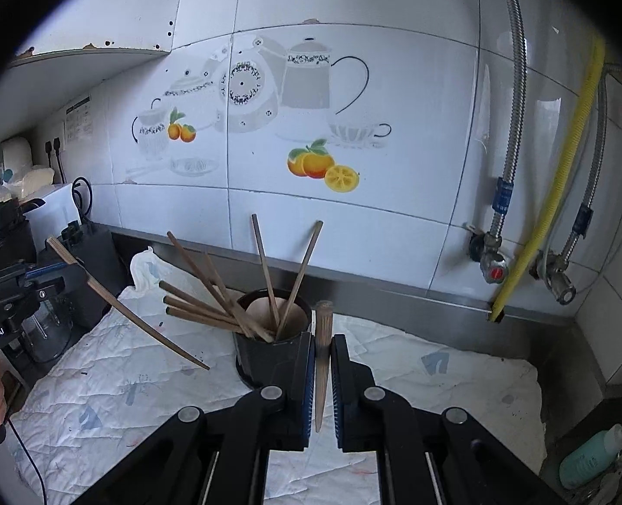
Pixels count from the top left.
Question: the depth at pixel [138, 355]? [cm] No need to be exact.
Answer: Looks like 36 cm.

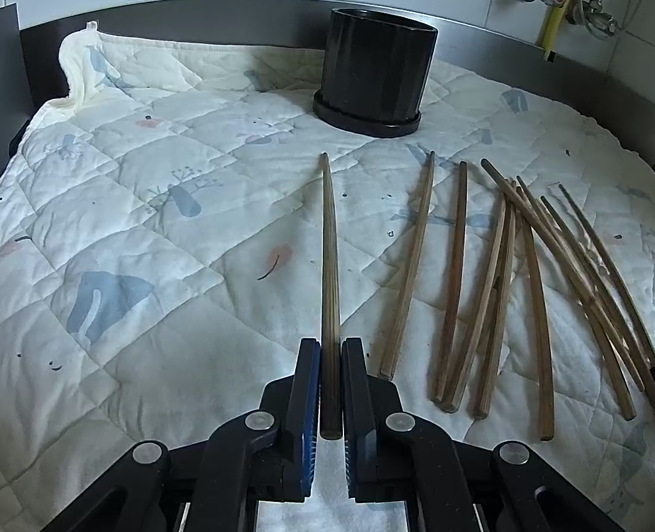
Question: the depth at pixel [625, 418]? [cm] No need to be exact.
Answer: Looks like 14 cm.

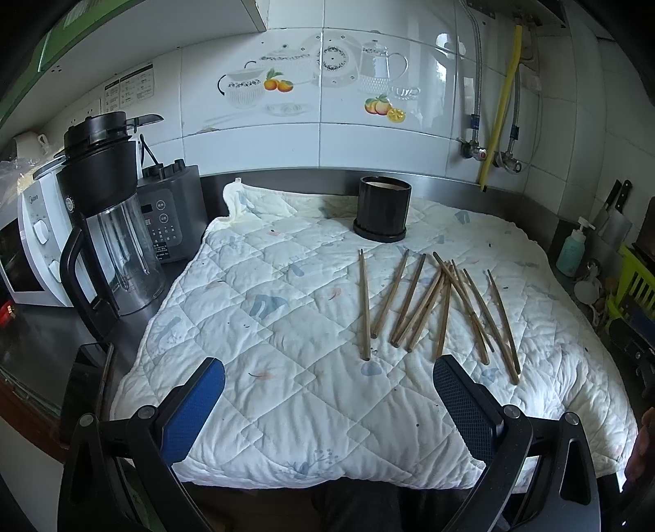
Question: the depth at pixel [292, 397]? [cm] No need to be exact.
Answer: Looks like 22 cm.

